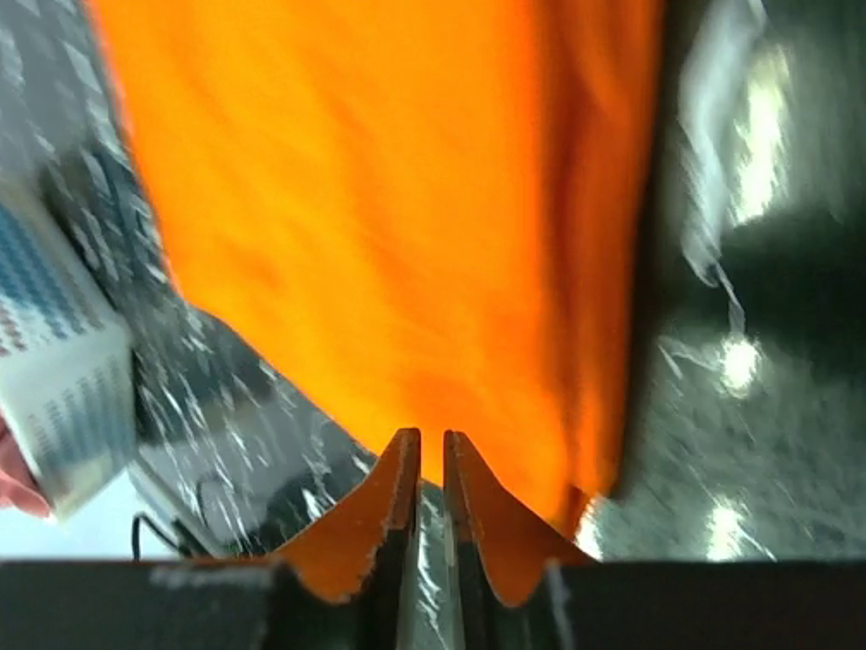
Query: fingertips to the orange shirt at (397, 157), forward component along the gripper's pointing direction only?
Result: 2.1 in along the approach axis.
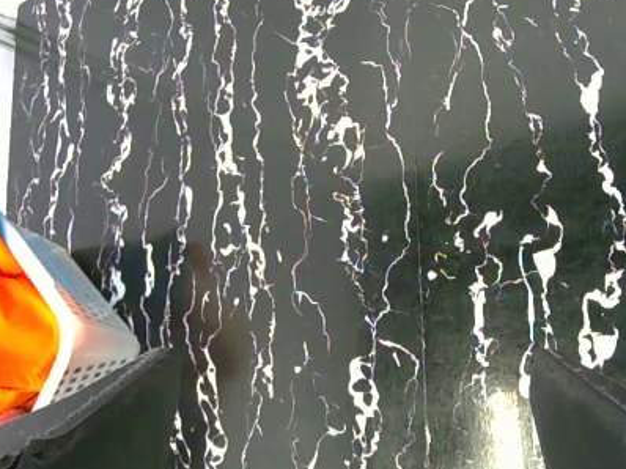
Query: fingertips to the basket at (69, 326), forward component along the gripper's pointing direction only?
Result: 8.4 in along the approach axis.
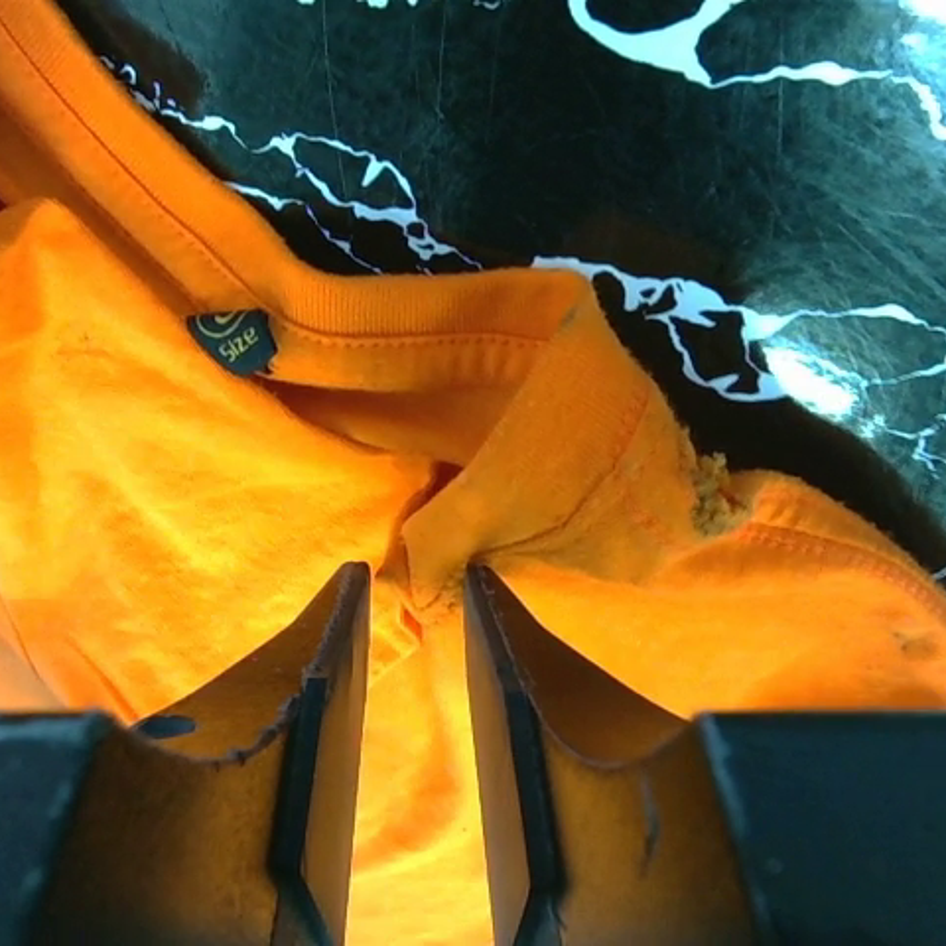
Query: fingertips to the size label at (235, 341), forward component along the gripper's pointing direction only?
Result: 1.1 in along the approach axis.
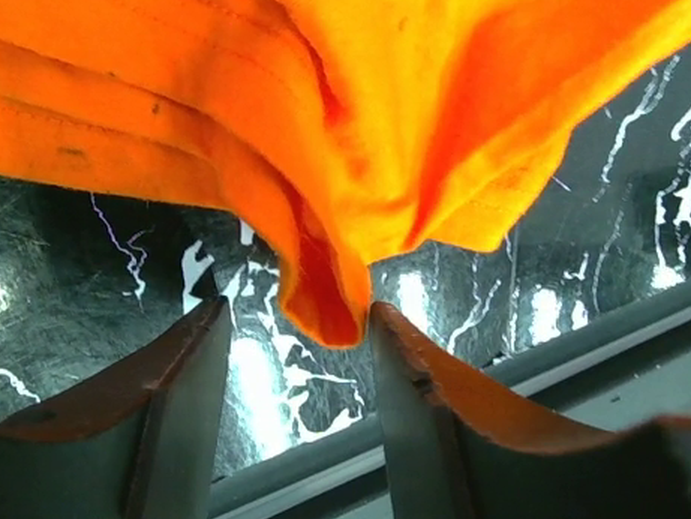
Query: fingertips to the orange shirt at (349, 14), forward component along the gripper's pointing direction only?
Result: 0.8 in along the approach axis.
